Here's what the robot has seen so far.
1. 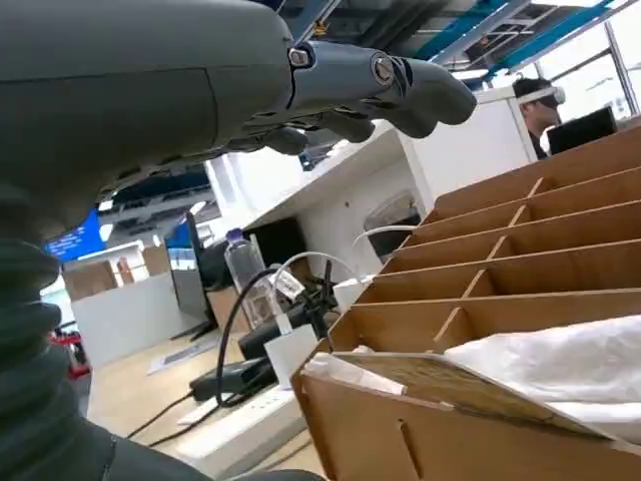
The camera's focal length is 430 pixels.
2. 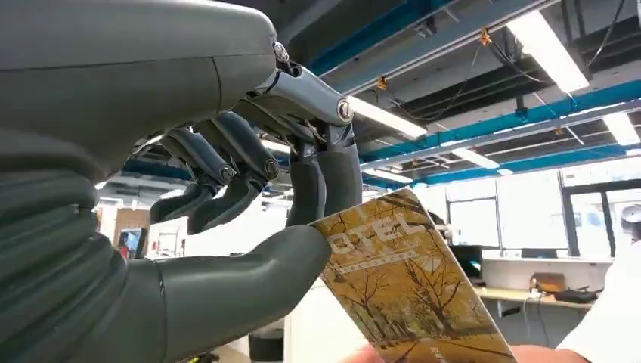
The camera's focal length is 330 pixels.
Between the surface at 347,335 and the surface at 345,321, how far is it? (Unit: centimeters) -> 1.9
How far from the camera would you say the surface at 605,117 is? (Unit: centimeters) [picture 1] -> 229.9
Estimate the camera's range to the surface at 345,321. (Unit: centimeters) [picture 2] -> 45.5
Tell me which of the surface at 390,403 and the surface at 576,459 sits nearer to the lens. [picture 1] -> surface at 576,459
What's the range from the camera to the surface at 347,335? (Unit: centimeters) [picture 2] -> 45.4
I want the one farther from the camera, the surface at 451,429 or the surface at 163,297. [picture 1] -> surface at 163,297
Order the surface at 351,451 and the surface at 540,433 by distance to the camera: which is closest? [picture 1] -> surface at 540,433
